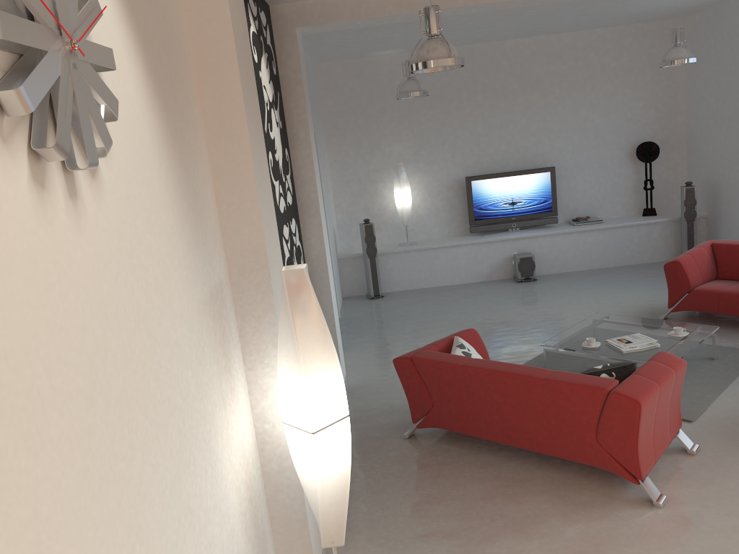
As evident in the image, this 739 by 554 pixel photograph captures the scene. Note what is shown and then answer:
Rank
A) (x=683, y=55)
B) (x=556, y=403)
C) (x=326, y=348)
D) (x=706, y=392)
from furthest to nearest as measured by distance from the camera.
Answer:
(x=683, y=55)
(x=706, y=392)
(x=556, y=403)
(x=326, y=348)

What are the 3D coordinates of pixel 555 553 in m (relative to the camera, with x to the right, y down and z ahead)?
(1.00, 1.49, 3.46)

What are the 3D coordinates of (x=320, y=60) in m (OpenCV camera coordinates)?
(-0.71, -3.17, 9.38)

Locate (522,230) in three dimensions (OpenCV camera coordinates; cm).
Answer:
(236, -72, 988)

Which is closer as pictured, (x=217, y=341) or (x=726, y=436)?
(x=217, y=341)

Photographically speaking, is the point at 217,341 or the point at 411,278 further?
the point at 411,278

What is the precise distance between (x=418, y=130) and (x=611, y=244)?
11.1ft

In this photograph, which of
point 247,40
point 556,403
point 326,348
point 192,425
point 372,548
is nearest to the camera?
point 192,425

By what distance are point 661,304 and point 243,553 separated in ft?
20.6

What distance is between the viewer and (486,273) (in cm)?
969

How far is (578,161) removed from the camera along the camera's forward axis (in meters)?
9.92

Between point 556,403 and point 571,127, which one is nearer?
point 556,403

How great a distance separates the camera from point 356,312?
8.81m

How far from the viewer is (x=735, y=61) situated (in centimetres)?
828

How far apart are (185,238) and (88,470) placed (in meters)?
1.13

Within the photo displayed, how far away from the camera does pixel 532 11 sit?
735cm

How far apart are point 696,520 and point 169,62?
3597 mm

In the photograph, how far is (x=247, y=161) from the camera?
2.97 metres

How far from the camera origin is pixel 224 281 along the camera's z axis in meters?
2.99

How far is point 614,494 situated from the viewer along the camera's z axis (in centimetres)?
393

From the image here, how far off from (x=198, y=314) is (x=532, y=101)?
8345 millimetres

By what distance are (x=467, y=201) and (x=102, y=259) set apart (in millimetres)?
8699

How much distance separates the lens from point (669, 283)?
6.83 metres
